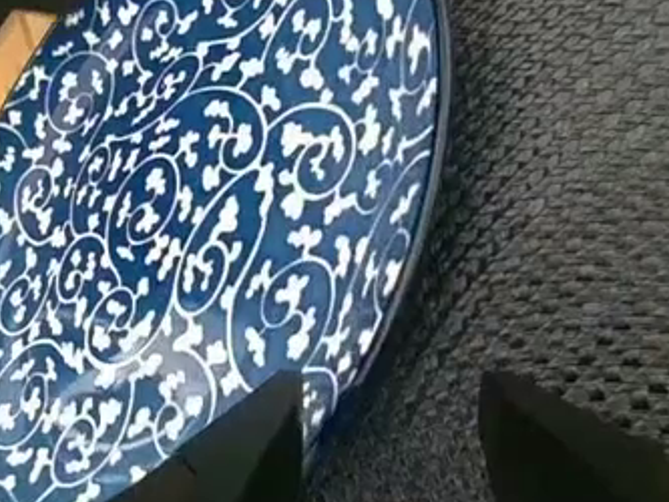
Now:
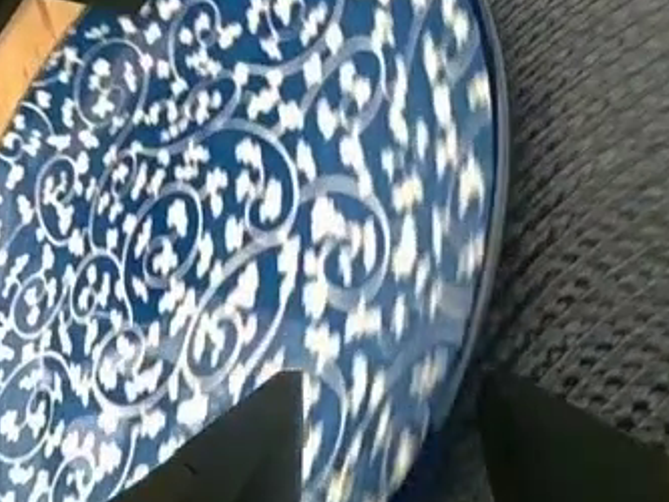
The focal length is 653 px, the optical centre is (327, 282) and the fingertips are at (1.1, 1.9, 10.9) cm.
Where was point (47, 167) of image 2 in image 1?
[23, 179]
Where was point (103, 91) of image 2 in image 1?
[72, 100]
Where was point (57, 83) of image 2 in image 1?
[27, 101]
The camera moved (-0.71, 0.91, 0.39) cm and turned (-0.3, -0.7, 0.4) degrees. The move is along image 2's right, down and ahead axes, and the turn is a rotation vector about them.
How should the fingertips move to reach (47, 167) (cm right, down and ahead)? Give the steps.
In image 1: (23, 179)
Lens distortion: small
Corrected for the turn = (23, 179) rotated by (0.3, 0.7, -0.4) degrees = (32, 178)
Shift in x = 32 - 47 = -15 px
Pixels from centre = 32 - 327 = -295 px
Depth = (focal length × move right - pixels from centre × move ahead) / shift = (653 × (-0.71) - (-295) × 0.39) / (-15) = (-463.63 - (-115.05)) / (-15) = -348.58 / (-15) = 23.2 cm
Right of the camera = (x - centre x) × depth / focal length = (47 - 327) × 23.2 / 653 = -9.9 cm
Down from the camera = (y - centre y) × depth / focal length = (167 - 282) × 23.2 / 653 = -4.1 cm
Offset = (right, down, depth) - fingertips = (-9.9, -4.1, 23.2) - (1.1, 1.9, 10.9) = (-11.0, -6.0, 12.3) cm
Between the fingers? no
